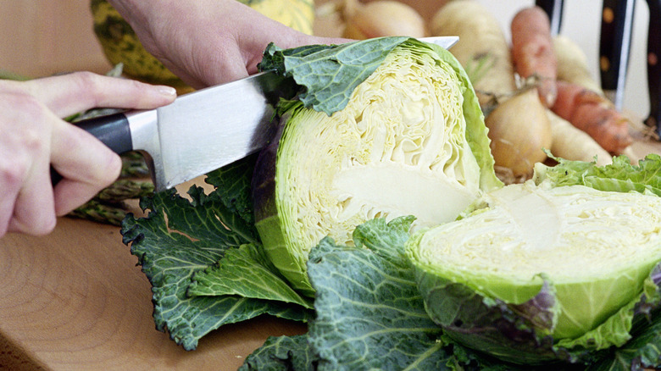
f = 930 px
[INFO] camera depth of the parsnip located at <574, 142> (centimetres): 85.0
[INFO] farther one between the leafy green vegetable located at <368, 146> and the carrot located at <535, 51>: carrot
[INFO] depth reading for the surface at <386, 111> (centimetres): 61.9
